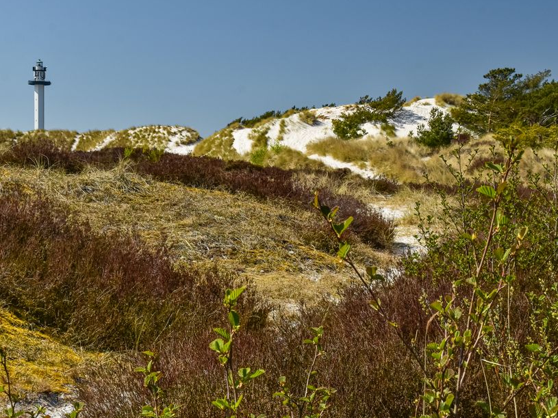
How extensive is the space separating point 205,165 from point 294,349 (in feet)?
24.0

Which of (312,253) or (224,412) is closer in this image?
(224,412)

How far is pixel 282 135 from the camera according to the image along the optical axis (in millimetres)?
24918

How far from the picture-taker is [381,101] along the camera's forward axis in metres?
28.2

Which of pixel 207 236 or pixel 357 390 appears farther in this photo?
pixel 207 236

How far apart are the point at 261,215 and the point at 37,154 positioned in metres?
3.74

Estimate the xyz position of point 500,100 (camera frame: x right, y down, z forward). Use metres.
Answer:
(11.93, -5.86, 26.03)

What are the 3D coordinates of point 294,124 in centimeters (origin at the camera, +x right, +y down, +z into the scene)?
(83, -470, 2647)

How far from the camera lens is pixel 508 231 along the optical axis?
325 cm

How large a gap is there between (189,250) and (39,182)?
104 inches

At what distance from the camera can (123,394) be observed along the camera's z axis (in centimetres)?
225

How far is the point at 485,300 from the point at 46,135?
35.1 meters

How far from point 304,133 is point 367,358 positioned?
2368cm

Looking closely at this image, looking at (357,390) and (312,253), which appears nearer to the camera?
(357,390)

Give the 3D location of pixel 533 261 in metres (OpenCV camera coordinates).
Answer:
(1.92, 0.40, 3.66)

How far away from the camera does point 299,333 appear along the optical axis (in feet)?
9.70

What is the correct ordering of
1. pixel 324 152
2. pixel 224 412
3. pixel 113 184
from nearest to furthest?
pixel 224 412 → pixel 113 184 → pixel 324 152

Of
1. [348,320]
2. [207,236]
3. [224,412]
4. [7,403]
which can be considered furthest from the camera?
[207,236]

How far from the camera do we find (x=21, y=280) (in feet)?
10.9

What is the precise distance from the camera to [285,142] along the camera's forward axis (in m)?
24.4

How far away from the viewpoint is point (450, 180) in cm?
1462

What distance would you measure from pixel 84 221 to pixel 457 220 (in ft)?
15.0

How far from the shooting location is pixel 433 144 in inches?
850
